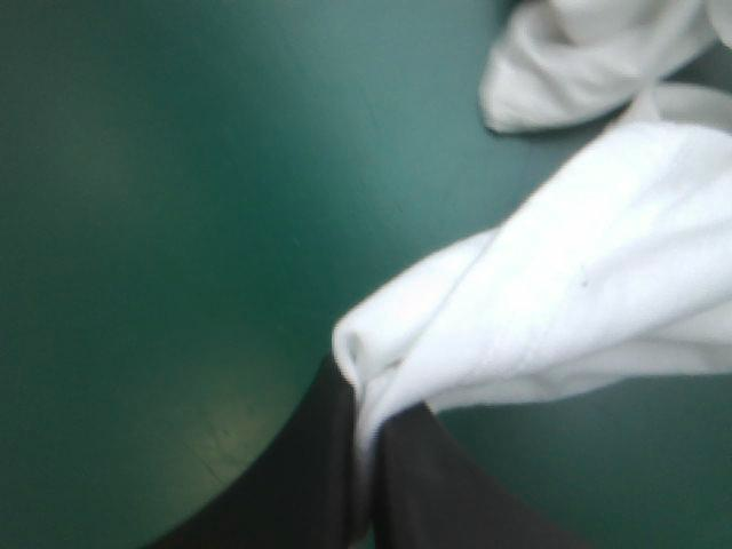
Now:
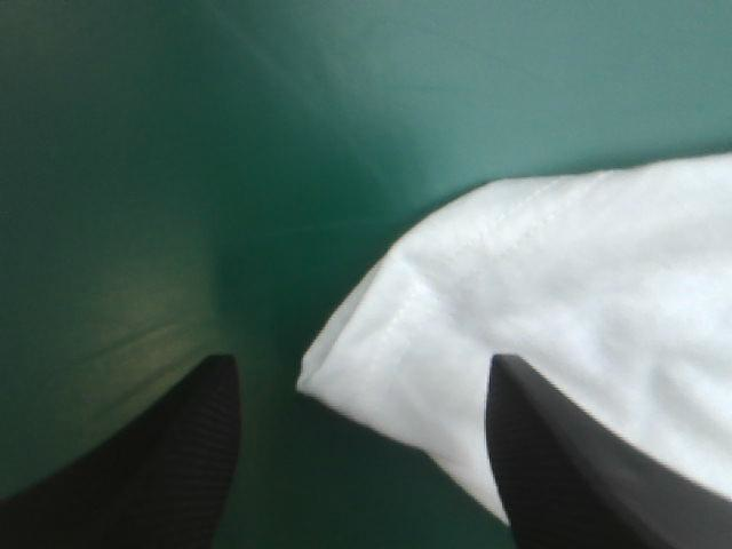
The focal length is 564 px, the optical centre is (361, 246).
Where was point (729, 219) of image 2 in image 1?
out of view
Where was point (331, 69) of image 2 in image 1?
out of view
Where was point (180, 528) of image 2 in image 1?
on the gripper
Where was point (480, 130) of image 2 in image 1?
out of view
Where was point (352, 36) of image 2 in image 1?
out of view
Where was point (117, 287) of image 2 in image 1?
[17, 63]
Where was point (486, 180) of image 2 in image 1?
out of view
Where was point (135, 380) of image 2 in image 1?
[29, 111]
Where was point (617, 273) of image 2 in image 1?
out of view
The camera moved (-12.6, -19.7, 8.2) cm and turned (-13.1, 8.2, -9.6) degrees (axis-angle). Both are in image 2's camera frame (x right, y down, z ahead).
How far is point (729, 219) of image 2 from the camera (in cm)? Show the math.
In image 1: out of view, so can't triangulate
Estimated depth ≈ 14.2 cm
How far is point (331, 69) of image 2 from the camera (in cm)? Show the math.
In image 1: out of view, so can't triangulate
Estimated depth ≈ 14.4 cm
